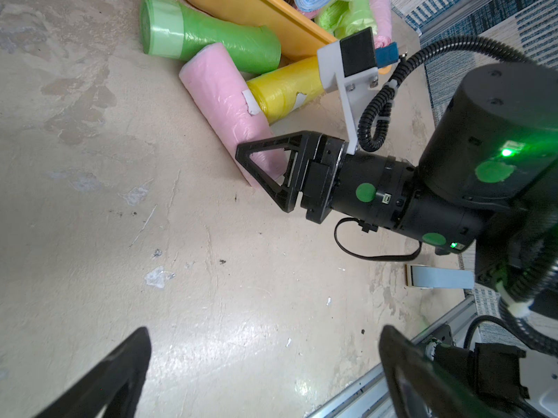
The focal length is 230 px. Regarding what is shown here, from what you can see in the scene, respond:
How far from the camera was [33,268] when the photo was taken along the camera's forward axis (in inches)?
5.99

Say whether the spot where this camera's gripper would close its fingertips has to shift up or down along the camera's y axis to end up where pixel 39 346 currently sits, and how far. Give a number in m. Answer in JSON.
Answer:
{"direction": "down", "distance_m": 0.039}

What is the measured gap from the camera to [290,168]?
0.213 m

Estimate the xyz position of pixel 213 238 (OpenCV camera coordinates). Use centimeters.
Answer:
(-6.7, 2.8, 23.4)

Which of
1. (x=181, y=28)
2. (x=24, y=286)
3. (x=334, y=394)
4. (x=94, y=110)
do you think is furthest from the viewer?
(x=334, y=394)

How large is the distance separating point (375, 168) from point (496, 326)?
69.6 centimetres

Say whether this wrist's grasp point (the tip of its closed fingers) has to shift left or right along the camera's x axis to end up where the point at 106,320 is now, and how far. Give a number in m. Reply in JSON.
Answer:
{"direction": "left", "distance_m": 0.127}

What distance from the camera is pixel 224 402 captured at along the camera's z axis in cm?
22.4

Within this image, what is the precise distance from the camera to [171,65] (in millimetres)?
229

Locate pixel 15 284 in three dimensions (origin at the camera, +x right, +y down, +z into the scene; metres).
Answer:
(-0.175, 0.047, 0.146)

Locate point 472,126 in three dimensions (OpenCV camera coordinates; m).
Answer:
(0.106, -0.043, 0.134)

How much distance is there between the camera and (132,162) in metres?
0.195

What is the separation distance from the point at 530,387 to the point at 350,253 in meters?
0.281

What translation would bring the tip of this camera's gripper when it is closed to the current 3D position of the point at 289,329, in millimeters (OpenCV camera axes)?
(17, 84, 184)

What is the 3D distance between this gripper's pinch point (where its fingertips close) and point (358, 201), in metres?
0.138

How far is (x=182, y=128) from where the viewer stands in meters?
0.226

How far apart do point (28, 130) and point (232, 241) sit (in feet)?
0.590

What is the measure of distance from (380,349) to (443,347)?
18.04 inches

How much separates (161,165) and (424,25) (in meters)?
0.871

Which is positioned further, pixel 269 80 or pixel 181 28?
pixel 269 80

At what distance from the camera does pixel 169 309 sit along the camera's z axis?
202mm

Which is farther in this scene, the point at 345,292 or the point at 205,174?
the point at 345,292

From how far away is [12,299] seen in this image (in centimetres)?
14.5

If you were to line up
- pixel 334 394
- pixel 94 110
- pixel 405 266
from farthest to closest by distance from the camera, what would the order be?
pixel 405 266 > pixel 334 394 > pixel 94 110

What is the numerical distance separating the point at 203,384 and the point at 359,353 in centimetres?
23.3

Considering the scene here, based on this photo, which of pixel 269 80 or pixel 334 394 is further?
pixel 334 394

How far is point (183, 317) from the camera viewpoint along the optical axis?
0.209m
